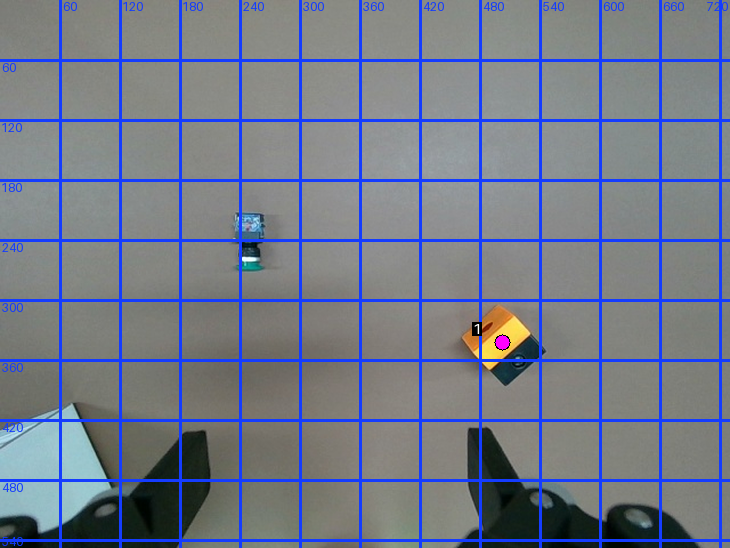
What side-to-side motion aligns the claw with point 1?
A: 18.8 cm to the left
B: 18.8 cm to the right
B
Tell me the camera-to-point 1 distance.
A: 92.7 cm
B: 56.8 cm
B
